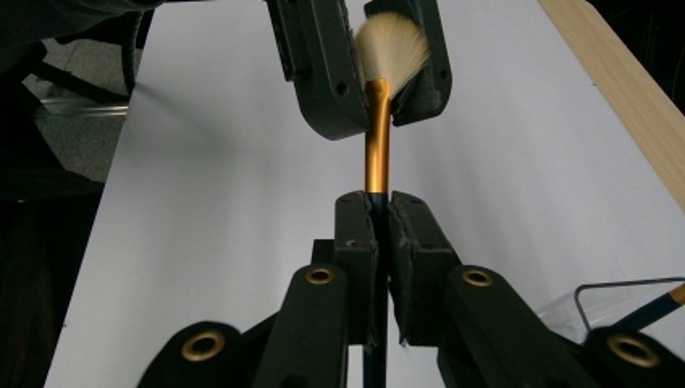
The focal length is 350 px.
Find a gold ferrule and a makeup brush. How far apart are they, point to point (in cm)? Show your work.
Gold ferrule: at (377, 88), depth ≈ 9.0 cm
Makeup brush: at (391, 41), depth ≈ 8.8 cm
Difference across the image ≈ 1.2 cm
Depth difference = 9.0 − 8.8 = 0.2 cm
Total distance = √(difference across the image² + depth difference²) = √(1.2² + 0.2²) = 1.2 cm
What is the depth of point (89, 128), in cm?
108.5
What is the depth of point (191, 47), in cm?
40.9
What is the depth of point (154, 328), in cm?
24.9
